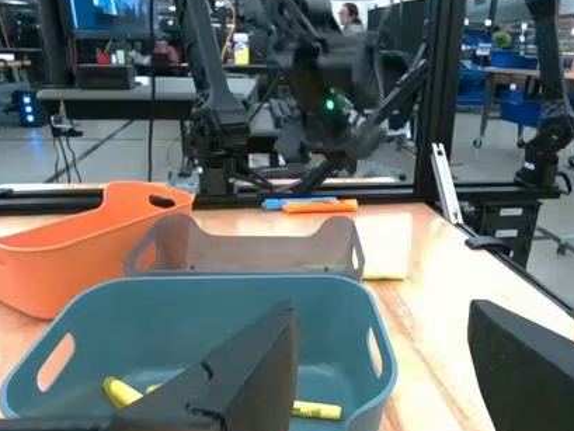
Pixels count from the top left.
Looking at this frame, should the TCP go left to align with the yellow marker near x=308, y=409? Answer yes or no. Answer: Yes.
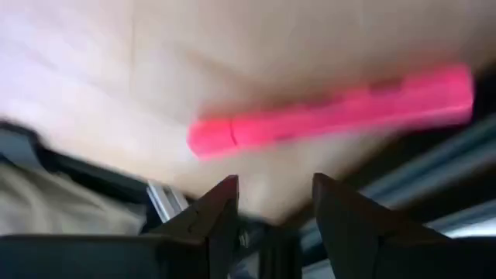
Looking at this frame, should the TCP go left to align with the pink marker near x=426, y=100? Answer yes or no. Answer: No.
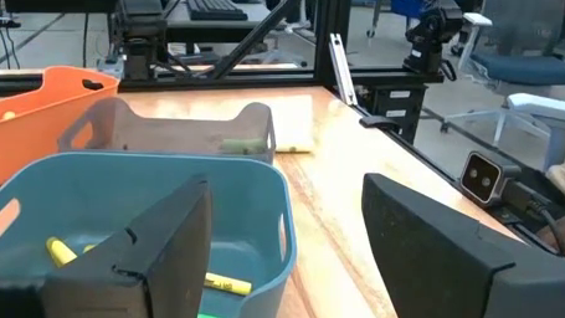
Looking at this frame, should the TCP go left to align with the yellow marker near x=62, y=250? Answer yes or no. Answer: Yes.
